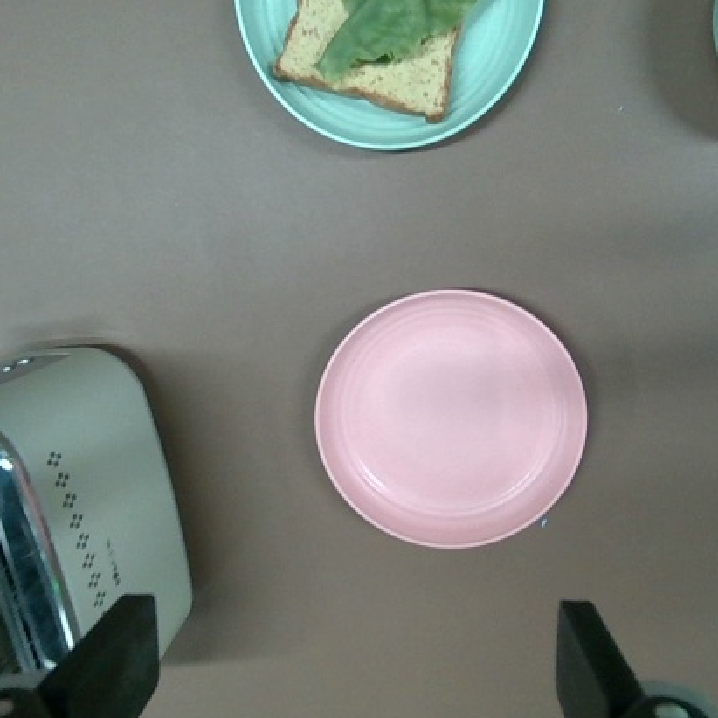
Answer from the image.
Q: If the next step is backing off from the toaster at column 14, row 479, which way, left or right in the camera image, should the gripper head?
A: right
Q: Which of the bread slice at column 414, row 84 or the toaster at column 14, row 479 sits with a smaller gap to the image's lower border?
A: the toaster
Q: If the blue plate at column 498, row 28 were dragged vertically to the bottom of the photo, would the bottom-right quarter contain it?
A: yes
Q: If a plan requires the toaster at column 14, row 479 to be right of the gripper in the camera view, is that requirement met?
A: no
